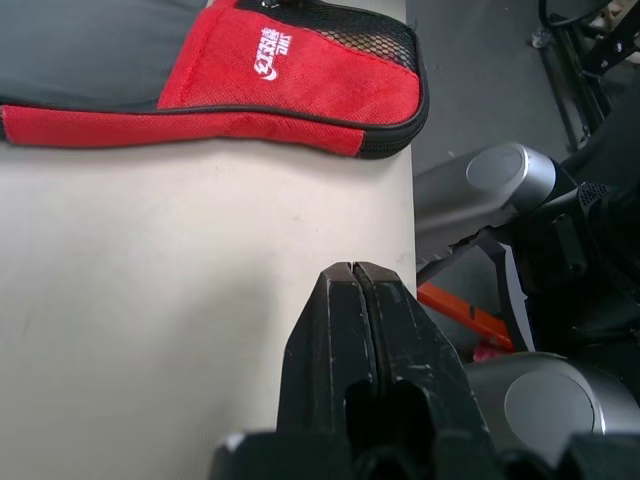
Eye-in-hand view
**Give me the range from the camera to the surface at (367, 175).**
Approx. 0.190 m

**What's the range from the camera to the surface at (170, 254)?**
Approx. 0.149 m

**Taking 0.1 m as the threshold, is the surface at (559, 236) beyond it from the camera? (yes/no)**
Yes

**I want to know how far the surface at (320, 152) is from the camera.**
Approx. 0.192 m

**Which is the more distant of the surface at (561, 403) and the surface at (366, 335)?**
The surface at (561, 403)

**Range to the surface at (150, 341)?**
Approx. 0.132 m

